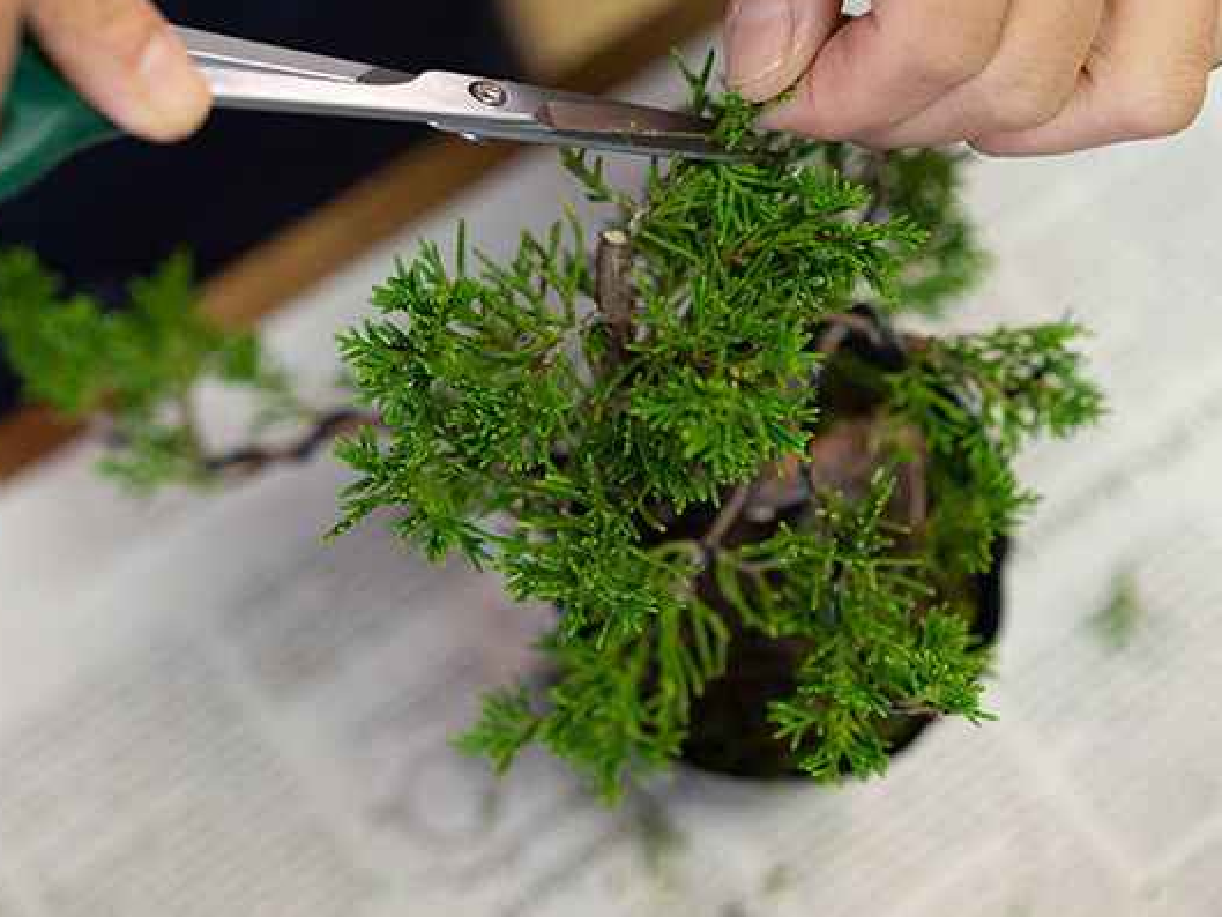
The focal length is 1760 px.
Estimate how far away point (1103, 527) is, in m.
0.41
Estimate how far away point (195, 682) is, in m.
0.41
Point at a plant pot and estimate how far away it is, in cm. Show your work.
Location: (791, 507)
Endpoints: (744, 774), (892, 331)
Size in pixels = √((892 - 744)² + (774 - 331)²) = 467 px
Actual size ≈ 8.7 cm
Depth = focal length · actual size / size in pixels = 1760 · 8.7 / 467 = 32.8 cm
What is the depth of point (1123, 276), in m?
0.43
